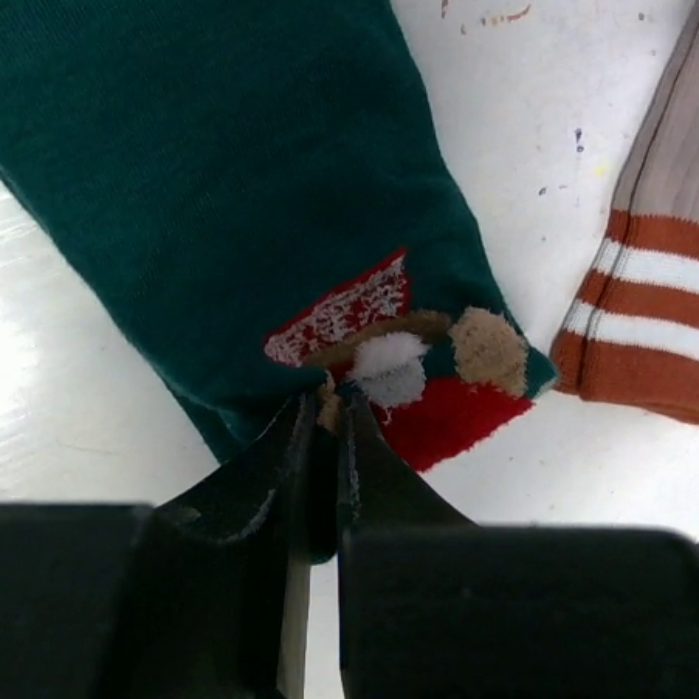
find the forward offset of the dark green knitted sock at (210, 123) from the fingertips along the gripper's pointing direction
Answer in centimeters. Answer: About 2.6 centimeters.
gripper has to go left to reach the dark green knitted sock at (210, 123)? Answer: Yes.
